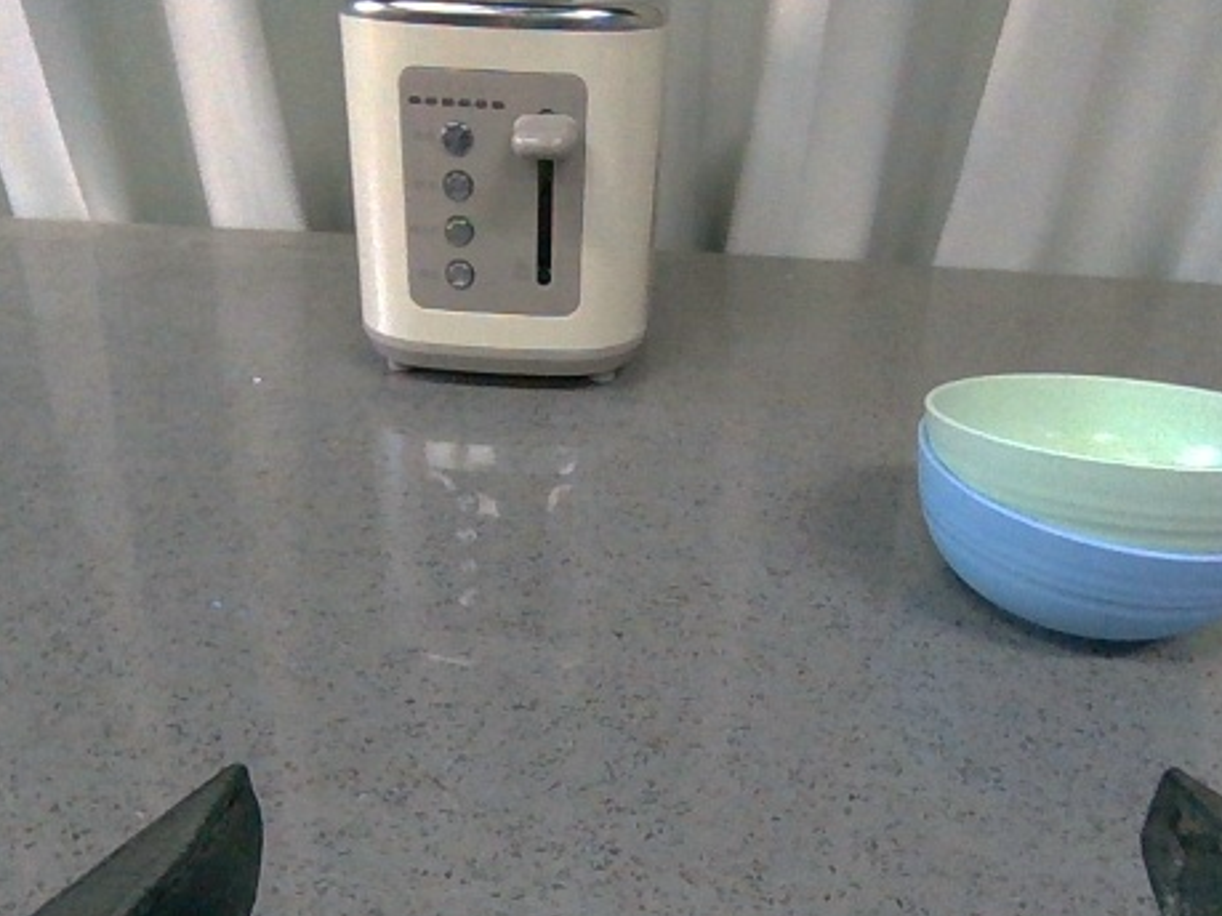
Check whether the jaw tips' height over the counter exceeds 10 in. No
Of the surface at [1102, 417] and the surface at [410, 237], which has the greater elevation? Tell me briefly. It's the surface at [410, 237].
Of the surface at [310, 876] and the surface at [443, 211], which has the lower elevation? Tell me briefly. The surface at [310, 876] is lower.
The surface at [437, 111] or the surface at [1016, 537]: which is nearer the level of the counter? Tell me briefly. It's the surface at [1016, 537].
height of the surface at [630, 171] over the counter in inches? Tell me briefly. Its height is 4.5 in.
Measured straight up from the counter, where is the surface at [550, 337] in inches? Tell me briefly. It's 1.4 in up.
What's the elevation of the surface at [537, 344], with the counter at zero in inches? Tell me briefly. Its height is 1.2 in.
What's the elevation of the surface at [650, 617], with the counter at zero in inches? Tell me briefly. It's 0.0 in up.
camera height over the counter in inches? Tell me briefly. The camera is at 8.5 in.
